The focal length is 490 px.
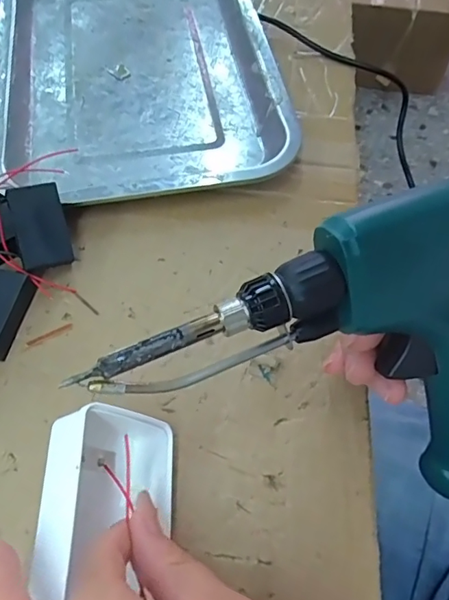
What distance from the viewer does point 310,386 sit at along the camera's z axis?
10.55 inches

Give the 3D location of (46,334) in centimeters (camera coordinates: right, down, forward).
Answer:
(-10.1, 2.0, 27.9)

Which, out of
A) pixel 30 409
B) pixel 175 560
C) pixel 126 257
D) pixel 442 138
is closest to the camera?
pixel 175 560

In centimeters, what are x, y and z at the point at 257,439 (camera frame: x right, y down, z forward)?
(1.7, 7.1, 25.5)

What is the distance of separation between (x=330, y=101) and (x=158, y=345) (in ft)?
0.96

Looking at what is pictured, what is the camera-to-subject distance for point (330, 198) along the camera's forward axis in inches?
13.14

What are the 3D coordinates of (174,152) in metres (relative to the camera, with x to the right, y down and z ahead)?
(-0.036, -0.105, 0.348)

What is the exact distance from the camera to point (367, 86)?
1.69m

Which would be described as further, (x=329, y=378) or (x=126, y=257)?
(x=126, y=257)

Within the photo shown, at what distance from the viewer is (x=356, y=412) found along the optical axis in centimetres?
26.3

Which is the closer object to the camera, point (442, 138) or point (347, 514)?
point (347, 514)

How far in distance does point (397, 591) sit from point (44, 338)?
32.1 cm

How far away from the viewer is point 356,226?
17.2cm

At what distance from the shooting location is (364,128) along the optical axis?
1601 millimetres

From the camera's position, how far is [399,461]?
398 millimetres

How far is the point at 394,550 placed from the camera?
0.38 m

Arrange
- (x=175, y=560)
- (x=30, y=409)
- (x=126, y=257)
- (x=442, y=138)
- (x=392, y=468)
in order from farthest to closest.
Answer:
(x=442, y=138) > (x=392, y=468) > (x=126, y=257) > (x=30, y=409) > (x=175, y=560)

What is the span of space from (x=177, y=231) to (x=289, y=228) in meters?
0.07

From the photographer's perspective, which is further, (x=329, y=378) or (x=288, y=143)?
(x=288, y=143)

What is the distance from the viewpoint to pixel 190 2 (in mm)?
450

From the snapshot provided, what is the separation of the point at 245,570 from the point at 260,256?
6.72 inches

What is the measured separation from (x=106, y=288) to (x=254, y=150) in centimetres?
14.7

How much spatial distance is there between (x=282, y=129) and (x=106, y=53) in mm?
171
